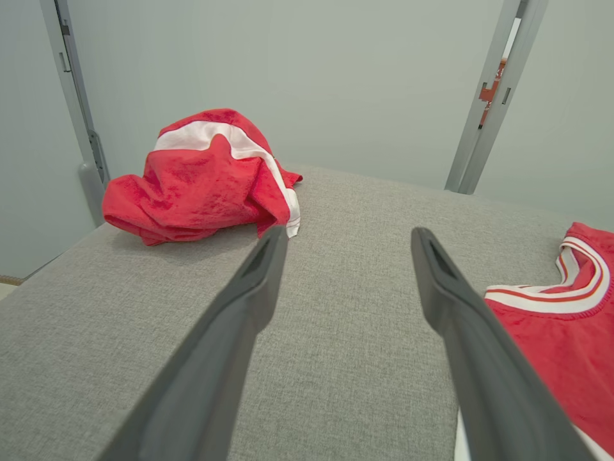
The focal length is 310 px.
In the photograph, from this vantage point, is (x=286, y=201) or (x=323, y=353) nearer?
(x=323, y=353)

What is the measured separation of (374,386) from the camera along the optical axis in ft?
0.658

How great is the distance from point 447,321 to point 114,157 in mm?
1053

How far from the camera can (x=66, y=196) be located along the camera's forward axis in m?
0.666

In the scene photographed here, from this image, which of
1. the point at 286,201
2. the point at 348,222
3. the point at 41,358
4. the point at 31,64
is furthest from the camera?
the point at 31,64

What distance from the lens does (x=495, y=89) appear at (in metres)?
0.618

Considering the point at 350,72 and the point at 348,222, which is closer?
the point at 348,222

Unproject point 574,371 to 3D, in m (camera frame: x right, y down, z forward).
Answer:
(0.180, 0.095, 0.191)

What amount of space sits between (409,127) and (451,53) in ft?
0.555

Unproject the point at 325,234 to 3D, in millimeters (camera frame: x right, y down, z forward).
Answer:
(20, 4, 326)

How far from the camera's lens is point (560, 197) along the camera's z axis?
0.696 meters

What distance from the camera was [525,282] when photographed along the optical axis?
0.278 meters

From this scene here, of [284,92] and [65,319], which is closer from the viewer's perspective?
[65,319]

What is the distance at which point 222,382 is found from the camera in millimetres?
66

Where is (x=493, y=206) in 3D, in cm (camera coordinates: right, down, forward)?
(26.8, -3.4, 42.3)

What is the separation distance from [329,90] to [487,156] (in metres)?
0.402

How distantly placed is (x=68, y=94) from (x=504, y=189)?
970mm

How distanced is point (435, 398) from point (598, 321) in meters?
0.153

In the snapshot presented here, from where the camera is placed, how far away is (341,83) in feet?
2.243

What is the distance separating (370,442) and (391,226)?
218 millimetres

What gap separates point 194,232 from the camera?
0.285 metres

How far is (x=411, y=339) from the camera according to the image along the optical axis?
0.227 meters

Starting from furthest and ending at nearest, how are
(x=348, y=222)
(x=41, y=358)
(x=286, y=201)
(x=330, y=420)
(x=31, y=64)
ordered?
(x=31, y=64) → (x=348, y=222) → (x=286, y=201) → (x=41, y=358) → (x=330, y=420)
